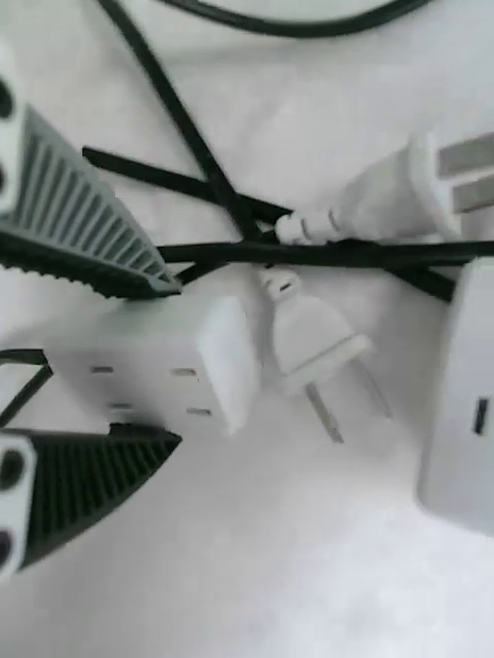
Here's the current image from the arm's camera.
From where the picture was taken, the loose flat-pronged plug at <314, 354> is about 108 mm away.
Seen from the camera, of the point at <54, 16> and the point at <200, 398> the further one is the point at <54, 16>.
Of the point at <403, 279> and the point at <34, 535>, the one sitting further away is the point at <403, 279>.
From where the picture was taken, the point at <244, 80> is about 123 mm away.
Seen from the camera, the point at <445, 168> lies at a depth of 87 mm.
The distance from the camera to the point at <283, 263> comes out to 115 mm.
